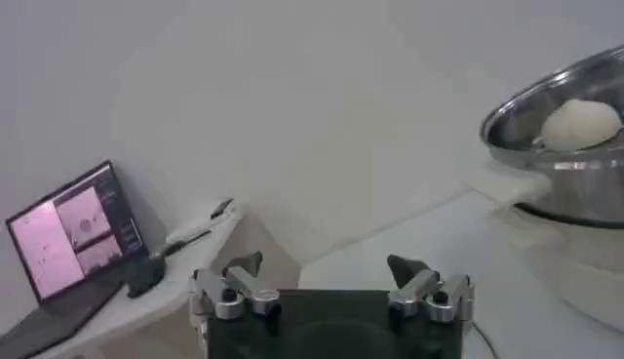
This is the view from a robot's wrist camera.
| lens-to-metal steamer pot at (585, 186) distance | 260 mm. |
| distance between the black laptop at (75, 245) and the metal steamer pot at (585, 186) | 1008 mm. |
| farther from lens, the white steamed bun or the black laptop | The black laptop. |
